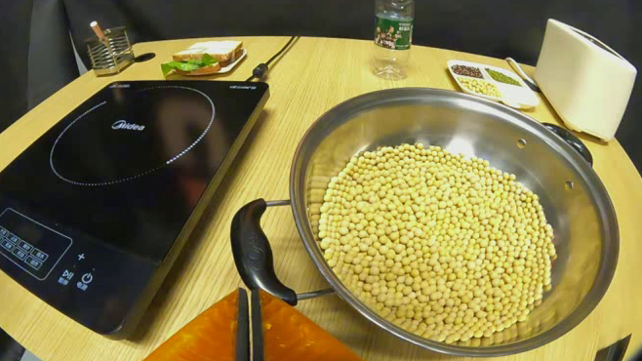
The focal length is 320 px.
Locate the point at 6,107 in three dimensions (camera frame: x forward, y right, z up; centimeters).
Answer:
(50.4, -85.0, 22.1)

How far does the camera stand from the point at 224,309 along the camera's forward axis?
11.9cm

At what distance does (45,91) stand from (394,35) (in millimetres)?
958

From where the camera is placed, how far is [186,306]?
0.205 metres

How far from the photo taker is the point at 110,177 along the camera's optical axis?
0.237 meters

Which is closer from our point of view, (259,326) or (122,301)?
(259,326)

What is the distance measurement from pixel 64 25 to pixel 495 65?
1.217 metres

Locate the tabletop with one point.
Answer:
(302, 84)

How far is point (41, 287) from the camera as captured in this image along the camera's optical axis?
0.146m

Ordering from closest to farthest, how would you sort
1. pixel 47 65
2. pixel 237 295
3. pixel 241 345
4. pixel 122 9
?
pixel 241 345, pixel 237 295, pixel 47 65, pixel 122 9

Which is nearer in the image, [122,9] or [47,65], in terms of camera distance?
[47,65]

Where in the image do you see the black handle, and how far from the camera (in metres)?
(255, 252), 0.164 metres

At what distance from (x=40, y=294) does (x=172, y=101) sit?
11.33 inches

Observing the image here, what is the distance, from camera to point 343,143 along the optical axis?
30.8 centimetres

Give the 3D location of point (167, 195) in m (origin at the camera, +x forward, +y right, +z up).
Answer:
(0.227, -0.121, -0.015)

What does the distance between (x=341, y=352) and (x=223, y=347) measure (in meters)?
0.040

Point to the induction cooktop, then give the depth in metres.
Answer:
[127,177], 0.238 metres

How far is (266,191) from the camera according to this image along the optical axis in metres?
0.304

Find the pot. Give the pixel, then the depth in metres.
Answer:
(455, 221), 0.268 metres

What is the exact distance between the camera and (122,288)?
0.536ft

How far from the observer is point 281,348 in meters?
0.095

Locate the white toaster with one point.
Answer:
[584,77]
